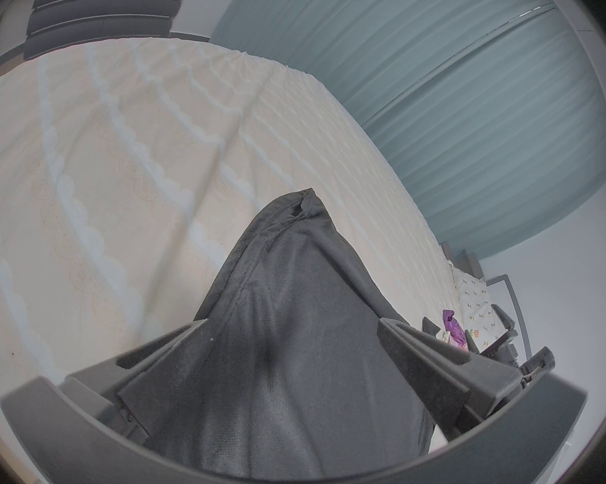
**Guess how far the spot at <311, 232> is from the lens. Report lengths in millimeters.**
roughly 221 millimeters

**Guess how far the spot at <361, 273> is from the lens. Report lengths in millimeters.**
roughly 257 millimeters

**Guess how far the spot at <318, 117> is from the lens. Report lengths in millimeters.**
roughly 485 millimeters

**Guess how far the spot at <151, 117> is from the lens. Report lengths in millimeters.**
roughly 137 millimeters

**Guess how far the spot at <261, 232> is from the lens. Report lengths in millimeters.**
roughly 178 millimeters

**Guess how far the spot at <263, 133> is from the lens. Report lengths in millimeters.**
roughly 258 millimeters

